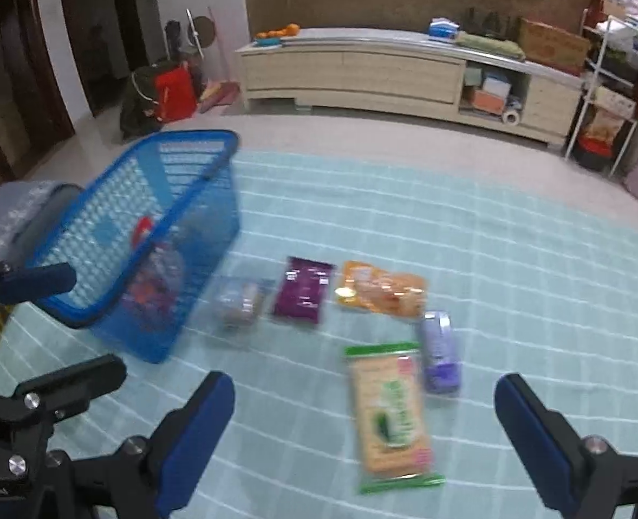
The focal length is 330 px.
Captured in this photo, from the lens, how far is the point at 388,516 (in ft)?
0.65

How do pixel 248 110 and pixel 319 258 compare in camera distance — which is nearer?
pixel 319 258

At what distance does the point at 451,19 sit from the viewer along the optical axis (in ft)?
4.26

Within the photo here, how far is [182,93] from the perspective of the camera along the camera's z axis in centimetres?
171.1

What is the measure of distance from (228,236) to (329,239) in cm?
12.3

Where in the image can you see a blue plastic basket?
[189, 174]

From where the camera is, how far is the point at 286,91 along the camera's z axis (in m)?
1.57

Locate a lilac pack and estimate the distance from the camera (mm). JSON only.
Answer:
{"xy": [438, 353], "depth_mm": 272}

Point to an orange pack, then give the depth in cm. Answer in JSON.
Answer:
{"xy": [382, 290], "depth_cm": 33.3}

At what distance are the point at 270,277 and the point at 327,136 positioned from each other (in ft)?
3.96

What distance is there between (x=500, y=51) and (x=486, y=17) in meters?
0.33

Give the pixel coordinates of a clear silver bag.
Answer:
(238, 301)

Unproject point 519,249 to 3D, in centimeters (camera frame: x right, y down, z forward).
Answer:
(25.1, -1.6, 36.5)

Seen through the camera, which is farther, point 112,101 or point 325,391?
point 112,101

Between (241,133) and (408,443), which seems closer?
(408,443)

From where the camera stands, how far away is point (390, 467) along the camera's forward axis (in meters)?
0.22

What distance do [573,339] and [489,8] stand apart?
171.6 cm

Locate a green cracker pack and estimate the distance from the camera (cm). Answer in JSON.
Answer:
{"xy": [392, 415], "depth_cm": 24.5}

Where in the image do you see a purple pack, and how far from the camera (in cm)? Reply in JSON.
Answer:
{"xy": [301, 288], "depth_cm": 34.8}

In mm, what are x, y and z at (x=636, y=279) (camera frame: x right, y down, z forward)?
(450, 20, 311)

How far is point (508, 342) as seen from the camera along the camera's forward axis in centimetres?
28.7

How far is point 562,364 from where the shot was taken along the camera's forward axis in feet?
0.85

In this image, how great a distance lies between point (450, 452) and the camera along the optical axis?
22.7cm
